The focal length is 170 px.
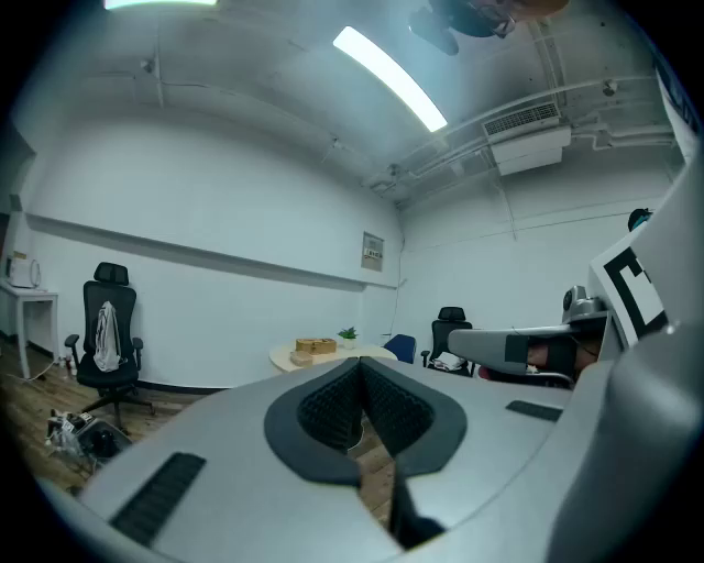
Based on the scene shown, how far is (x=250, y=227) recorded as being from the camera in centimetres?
144.1

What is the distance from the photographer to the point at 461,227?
80.86 inches

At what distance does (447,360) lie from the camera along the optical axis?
164.9 centimetres

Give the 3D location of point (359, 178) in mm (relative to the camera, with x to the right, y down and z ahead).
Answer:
(82, -1567, 2369)

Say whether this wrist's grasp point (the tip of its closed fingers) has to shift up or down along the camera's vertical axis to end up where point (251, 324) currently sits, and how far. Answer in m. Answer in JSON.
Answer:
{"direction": "down", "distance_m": 0.422}

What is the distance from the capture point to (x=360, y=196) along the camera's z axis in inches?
93.13

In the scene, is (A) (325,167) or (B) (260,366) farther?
(A) (325,167)

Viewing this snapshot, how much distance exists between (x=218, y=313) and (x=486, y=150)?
3568 millimetres

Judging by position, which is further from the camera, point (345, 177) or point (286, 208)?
point (345, 177)

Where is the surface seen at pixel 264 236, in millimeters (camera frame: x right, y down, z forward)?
(-897, -420, 1528)

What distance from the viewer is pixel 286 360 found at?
0.94 metres

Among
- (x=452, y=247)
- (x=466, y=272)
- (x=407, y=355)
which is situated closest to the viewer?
(x=407, y=355)

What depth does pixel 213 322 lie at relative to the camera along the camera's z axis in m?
1.29

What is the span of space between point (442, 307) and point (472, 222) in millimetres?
1236

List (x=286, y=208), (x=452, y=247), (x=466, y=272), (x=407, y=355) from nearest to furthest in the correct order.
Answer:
(x=407, y=355), (x=286, y=208), (x=466, y=272), (x=452, y=247)

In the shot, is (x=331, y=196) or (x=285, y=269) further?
(x=331, y=196)

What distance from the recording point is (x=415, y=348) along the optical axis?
1598mm

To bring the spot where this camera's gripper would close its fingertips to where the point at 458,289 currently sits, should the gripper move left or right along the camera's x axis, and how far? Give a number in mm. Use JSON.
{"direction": "right", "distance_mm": 1375}

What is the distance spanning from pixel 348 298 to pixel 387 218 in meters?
1.53

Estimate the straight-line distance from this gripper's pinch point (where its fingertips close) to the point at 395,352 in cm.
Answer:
173.2

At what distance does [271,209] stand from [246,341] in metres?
1.39

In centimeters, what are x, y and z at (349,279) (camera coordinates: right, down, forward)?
(-6.1, 1.6, 219.7)

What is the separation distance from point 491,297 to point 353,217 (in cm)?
206.7

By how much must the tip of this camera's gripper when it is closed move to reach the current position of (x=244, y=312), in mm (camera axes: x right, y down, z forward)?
(-1106, 292, 1372)

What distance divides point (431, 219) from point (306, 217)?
191.1 cm

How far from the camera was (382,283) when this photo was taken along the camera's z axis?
250.8cm

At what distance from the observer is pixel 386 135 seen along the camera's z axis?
1.62 meters
